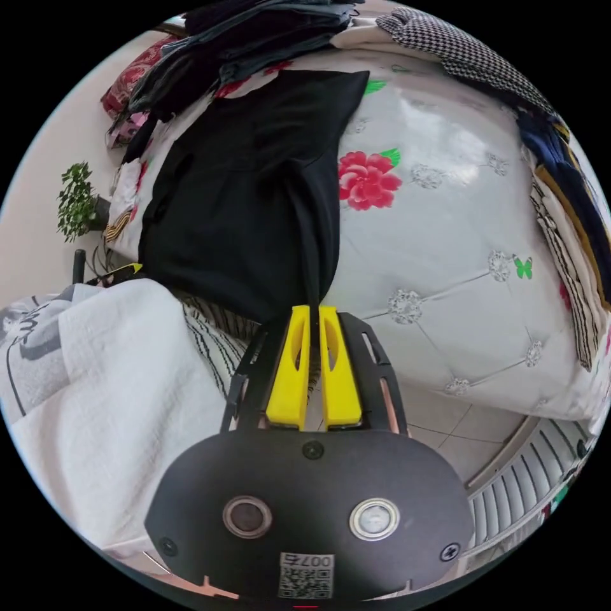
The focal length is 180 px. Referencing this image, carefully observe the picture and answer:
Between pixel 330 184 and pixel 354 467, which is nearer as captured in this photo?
pixel 354 467

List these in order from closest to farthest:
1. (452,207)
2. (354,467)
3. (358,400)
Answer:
(354,467)
(358,400)
(452,207)

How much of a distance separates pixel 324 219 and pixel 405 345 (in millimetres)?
130

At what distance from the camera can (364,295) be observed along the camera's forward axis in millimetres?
154

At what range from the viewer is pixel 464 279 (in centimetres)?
12.0

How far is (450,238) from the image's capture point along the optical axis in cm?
12.1

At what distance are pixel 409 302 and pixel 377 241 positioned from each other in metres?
0.061

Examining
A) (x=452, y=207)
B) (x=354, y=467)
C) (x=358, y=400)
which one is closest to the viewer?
(x=354, y=467)

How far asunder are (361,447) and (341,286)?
135 millimetres

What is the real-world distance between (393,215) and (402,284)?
0.064 m

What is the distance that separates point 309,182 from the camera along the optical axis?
5.16 inches

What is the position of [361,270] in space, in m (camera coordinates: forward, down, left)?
(0.153, -0.037, -0.049)

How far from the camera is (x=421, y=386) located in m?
0.150

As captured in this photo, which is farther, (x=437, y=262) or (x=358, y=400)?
(x=437, y=262)

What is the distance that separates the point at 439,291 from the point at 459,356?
0.065m

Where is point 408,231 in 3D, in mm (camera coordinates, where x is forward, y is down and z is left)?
(134, -72, -91)

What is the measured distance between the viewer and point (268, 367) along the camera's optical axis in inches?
3.05

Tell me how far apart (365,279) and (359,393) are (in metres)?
0.111

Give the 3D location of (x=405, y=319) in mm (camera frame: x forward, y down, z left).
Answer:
(143, 6, -86)

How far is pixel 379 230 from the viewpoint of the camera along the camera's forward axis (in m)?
0.144

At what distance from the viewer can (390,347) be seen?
15.0cm

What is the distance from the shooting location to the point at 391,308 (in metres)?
0.147

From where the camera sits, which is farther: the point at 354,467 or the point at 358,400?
the point at 358,400
